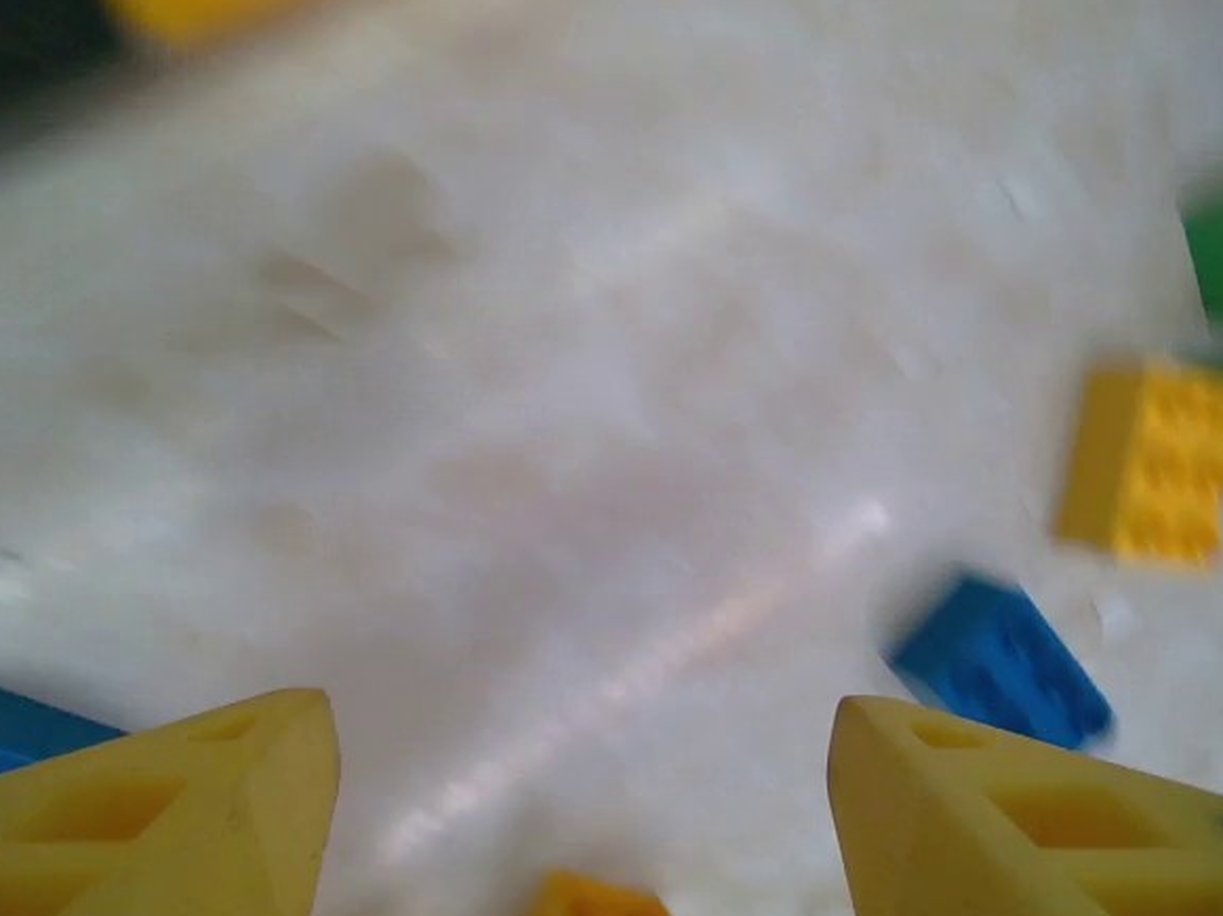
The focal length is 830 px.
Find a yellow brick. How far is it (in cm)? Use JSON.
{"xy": [1156, 462], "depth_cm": 19.8}
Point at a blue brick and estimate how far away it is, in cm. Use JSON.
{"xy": [998, 658], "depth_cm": 18.9}
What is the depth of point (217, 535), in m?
0.160
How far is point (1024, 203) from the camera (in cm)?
20.4
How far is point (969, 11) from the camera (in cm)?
19.6
